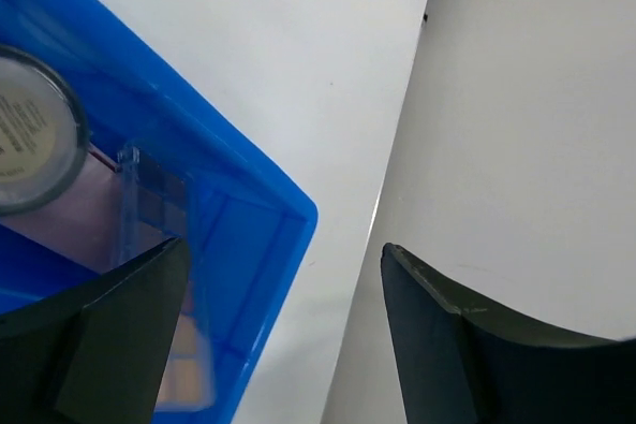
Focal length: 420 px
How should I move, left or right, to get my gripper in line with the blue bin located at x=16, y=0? left
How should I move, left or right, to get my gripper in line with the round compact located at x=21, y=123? left
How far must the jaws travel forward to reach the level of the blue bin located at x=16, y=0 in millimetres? 34
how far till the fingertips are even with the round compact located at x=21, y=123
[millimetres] 33
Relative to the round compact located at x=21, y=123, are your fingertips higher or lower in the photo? lower
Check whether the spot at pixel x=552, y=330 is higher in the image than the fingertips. no
